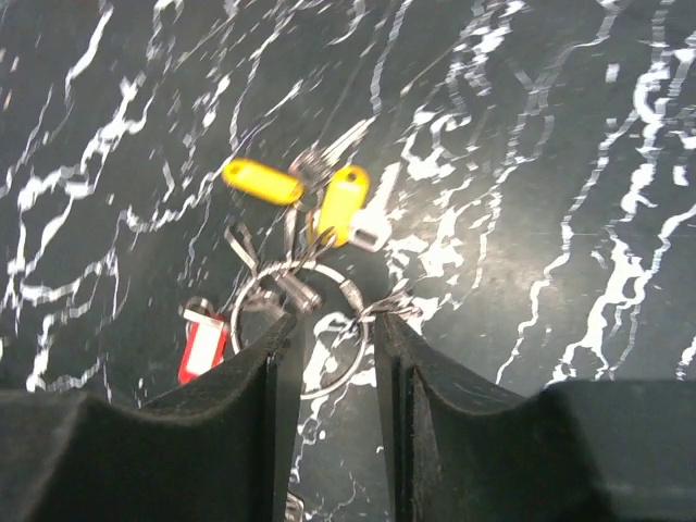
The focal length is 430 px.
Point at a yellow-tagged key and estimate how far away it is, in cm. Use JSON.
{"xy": [250, 176], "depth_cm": 25.0}
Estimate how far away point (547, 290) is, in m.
0.244
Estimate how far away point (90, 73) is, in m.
0.272
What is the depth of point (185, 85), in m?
0.266
